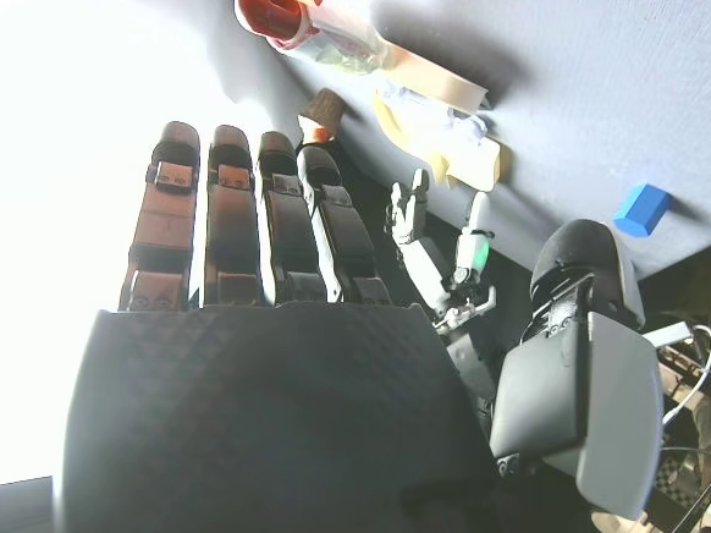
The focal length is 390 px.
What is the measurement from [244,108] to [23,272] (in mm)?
394

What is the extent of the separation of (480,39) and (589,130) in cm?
11.8

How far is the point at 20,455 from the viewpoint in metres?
0.591

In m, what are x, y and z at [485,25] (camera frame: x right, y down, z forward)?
(0.099, -0.184, 0.293)

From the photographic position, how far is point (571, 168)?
383 mm

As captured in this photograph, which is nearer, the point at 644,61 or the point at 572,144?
the point at 644,61

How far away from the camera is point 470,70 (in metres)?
0.350

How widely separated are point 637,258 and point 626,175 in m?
0.171

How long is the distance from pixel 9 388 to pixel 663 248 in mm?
885

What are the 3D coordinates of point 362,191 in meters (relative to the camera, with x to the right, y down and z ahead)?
(0.015, -0.169, 0.888)

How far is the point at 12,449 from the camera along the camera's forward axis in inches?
22.84

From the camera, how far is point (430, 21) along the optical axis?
329 millimetres

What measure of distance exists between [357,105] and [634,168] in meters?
0.384

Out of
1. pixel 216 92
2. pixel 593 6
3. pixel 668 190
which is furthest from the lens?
pixel 216 92

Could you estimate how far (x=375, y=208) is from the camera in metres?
0.876

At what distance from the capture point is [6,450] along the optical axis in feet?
1.886

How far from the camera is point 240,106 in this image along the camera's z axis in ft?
2.018

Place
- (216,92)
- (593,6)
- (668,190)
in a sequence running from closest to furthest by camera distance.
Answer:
(593,6) → (668,190) → (216,92)

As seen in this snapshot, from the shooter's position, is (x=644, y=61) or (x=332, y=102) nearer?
(x=644, y=61)

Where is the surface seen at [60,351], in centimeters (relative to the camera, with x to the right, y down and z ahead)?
(-45.4, 13.0, 58.4)

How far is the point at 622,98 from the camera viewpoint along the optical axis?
270 millimetres

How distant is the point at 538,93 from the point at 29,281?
2.184 ft

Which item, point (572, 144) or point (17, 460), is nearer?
point (572, 144)
